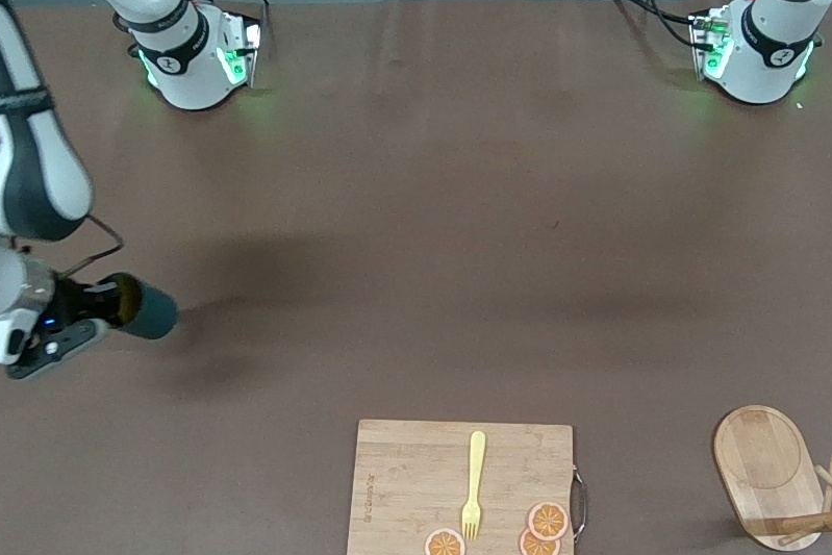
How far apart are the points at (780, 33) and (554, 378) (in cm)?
67.6
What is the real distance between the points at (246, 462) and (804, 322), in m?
0.922
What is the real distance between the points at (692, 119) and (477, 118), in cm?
39.9
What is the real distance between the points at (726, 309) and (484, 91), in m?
0.591
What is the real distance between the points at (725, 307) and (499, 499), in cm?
48.8
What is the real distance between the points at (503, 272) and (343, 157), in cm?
37.0
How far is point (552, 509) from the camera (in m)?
1.010
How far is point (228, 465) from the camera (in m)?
1.060
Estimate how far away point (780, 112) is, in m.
1.264
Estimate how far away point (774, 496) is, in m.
1.018
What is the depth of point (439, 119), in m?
1.266
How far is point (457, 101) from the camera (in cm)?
128.3
